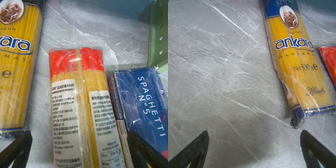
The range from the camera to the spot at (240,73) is sixteen centimetres.
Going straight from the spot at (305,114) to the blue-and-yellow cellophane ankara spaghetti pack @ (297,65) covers seven centimetres.
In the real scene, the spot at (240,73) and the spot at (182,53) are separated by ten centimetres, point to point.
